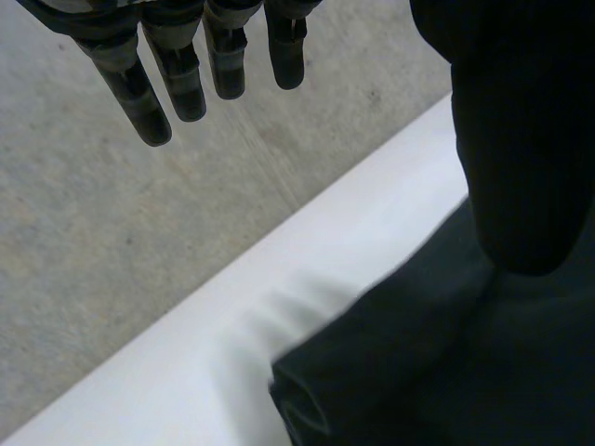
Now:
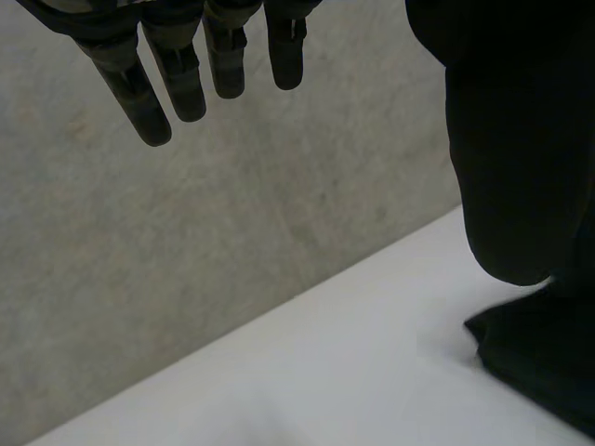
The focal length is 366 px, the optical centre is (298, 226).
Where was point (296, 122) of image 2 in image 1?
out of view
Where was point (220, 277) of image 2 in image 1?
[177, 211]
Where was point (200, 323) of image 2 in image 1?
[163, 278]
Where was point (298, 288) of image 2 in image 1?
[286, 210]
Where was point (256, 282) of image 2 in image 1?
[227, 210]
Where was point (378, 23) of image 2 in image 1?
out of view
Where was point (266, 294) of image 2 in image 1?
[245, 224]
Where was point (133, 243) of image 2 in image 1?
[34, 182]
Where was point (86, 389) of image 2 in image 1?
[19, 396]
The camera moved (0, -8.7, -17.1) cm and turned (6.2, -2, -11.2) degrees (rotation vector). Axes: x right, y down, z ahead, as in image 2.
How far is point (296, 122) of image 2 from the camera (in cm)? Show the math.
Same point in image 1: out of view, so can't triangulate
Depth by eye: about 68.6 cm
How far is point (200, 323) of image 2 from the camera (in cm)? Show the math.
Same point in image 1: (163, 278)
Lens distortion: small
Corrected for the turn = (163, 278) rotated by (-6.2, 2, 11.2) degrees = (164, 292)
Parallax in x = 164 - 200 = -36 px
Pixels from centre = 164 - 298 = -134 px
Depth = (focal length * move right - pixels from centre * move ahead) / parallax = (366 * 0 - (-134) * (-17.1)) / (-36) = (0 - 2291.4) / (-36) = -2291.4 / (-36) = 63.7 cm
